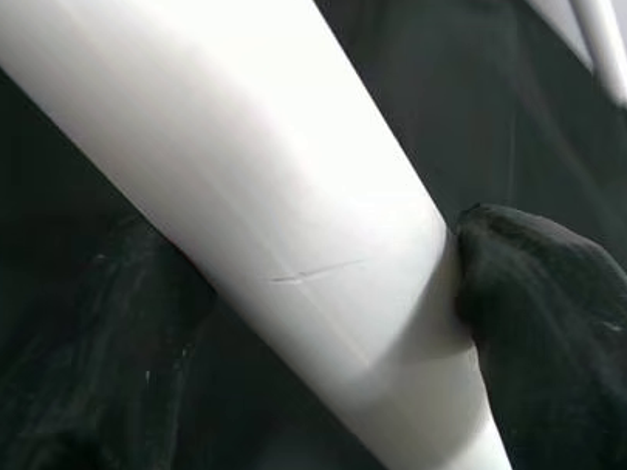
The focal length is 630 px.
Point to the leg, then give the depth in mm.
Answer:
(240,149), 70 mm

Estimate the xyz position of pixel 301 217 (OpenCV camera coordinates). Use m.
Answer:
(-0.002, -0.002, 0.075)

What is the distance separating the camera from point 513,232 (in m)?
0.082

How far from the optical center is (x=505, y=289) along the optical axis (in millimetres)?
75

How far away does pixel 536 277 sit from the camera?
7.2cm

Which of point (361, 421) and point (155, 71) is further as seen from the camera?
point (361, 421)

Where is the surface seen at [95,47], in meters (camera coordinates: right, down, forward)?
(-0.022, -0.019, 0.062)

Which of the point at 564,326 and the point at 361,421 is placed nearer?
the point at 564,326

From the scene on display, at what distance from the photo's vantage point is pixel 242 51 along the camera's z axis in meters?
0.067

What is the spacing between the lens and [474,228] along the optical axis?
0.291 ft

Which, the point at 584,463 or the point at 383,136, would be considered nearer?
the point at 584,463

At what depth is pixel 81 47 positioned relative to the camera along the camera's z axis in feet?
0.203

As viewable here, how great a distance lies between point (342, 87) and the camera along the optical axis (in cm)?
7.9

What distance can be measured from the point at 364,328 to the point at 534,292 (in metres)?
0.023

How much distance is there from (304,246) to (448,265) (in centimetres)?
2.3

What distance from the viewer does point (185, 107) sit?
0.067 metres

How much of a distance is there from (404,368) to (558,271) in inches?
1.05
